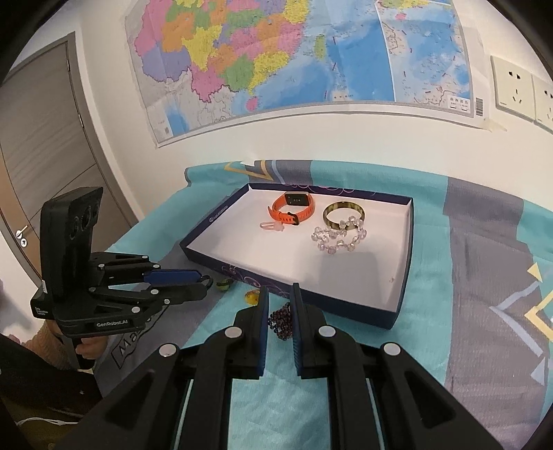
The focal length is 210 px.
the depth at the surface at (258, 258)? No need to be exact.
It's about 28 centimetres away.
Could you tell me how far apart the surface at (326, 255) and the surface at (424, 360) really are? No need to be exact.
17 centimetres
Which is closer to where the photo was taken from, the surface at (350, 202) or the surface at (133, 193)?
The surface at (350, 202) sits closer.
Is the surface at (265, 78) farther from the camera than the surface at (236, 341), or is it the other way around?
The surface at (265, 78) is further away.
How far does the surface at (424, 360) lie from the point of view of this shot? No need to be exact.
It's 13 centimetres away.
Could you estimate how far the surface at (326, 255) is from the camera? No need to be exact.
25 centimetres or so.
Measure how far the surface at (133, 193) and the surface at (350, 202) are from each other. No need to be exact.
It comes to 142 centimetres.
